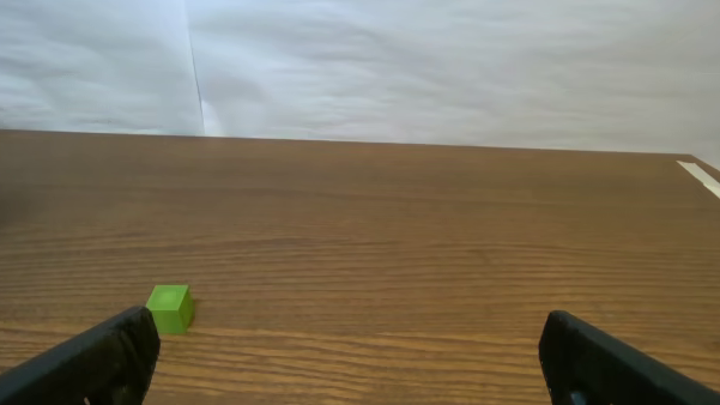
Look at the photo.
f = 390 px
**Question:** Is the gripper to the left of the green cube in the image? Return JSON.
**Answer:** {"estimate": false}

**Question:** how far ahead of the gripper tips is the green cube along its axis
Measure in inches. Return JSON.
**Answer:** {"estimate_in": 5.9}

